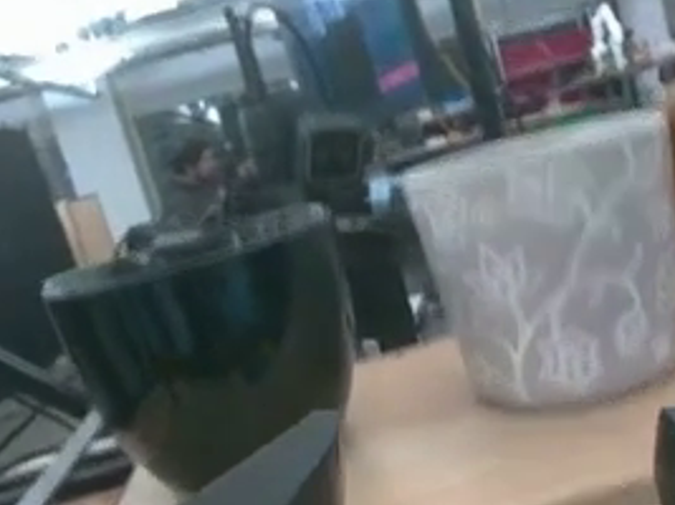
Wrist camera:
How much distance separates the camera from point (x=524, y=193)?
Maybe 265 mm.
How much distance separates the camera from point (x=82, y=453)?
Maybe 292 mm.
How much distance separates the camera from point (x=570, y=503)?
Maybe 228 mm.
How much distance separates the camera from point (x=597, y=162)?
Maybe 262 mm.
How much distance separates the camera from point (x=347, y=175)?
Maybe 655 mm.
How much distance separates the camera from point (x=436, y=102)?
Maybe 985 mm.
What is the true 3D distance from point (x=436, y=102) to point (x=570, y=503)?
Estimated: 799 mm.
